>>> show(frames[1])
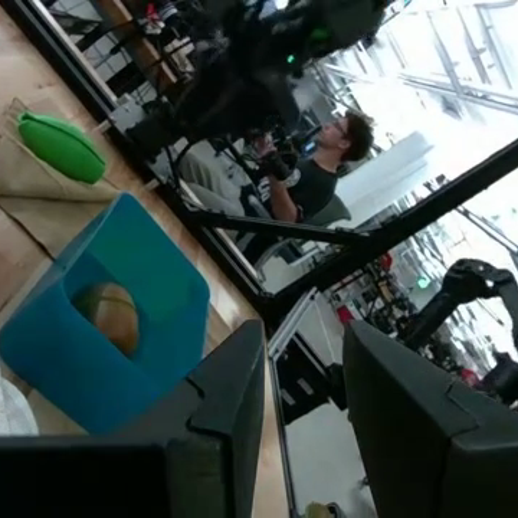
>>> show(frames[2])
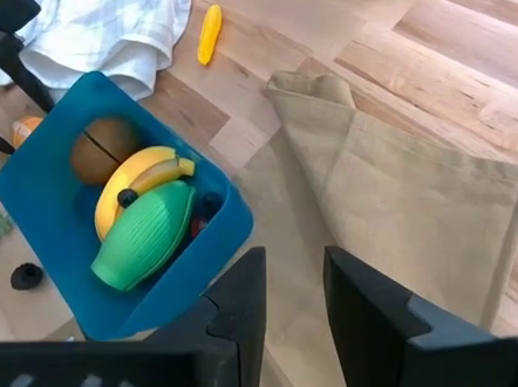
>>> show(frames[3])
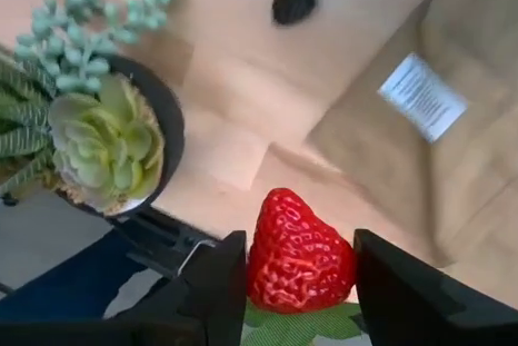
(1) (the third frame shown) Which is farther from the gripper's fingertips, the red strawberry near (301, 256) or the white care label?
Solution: the white care label
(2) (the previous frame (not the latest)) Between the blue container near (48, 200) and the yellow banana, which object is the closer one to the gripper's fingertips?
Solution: the yellow banana
